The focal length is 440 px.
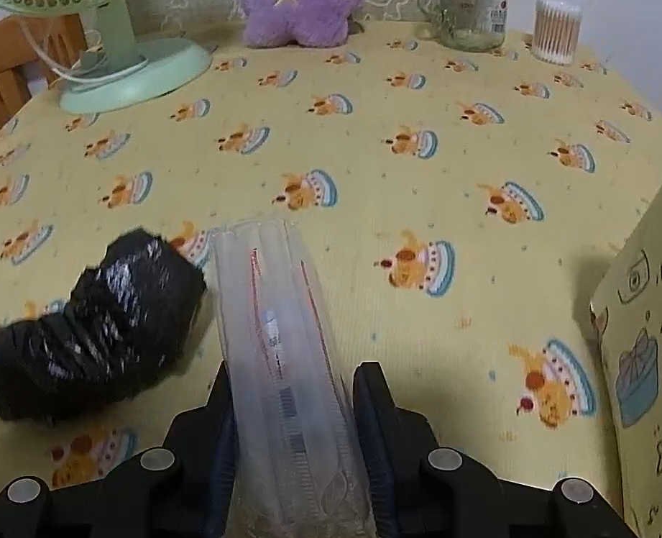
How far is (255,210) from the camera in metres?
0.237

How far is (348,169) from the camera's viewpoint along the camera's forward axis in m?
0.263

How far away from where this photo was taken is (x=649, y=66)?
0.506m

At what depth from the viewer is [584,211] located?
229mm

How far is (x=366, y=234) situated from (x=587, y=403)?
0.131 m

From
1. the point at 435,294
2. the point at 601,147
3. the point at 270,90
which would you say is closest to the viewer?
the point at 435,294

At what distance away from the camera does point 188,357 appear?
0.562ft

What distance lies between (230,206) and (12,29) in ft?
1.883

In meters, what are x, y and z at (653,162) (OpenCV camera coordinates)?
(0.252, -0.081, 0.271)

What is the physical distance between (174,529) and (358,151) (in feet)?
0.818

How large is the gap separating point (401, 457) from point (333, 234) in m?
0.150

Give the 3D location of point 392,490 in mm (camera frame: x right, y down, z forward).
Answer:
(12, 40, 73)

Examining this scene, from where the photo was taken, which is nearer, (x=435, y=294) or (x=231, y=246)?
(x=231, y=246)

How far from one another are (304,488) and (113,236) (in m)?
0.195

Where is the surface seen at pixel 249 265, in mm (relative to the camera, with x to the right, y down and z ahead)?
(-23, -1, 125)

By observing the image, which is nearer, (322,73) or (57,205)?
(57,205)

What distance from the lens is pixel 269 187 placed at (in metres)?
0.253

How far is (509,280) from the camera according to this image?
0.194m

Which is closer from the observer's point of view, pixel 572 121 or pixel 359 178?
pixel 359 178

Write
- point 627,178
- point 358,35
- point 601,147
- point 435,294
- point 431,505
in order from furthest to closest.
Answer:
point 358,35 > point 601,147 > point 627,178 > point 435,294 > point 431,505

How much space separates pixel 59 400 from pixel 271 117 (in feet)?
0.820

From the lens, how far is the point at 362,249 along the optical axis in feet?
0.699

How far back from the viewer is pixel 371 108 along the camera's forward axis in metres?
0.323
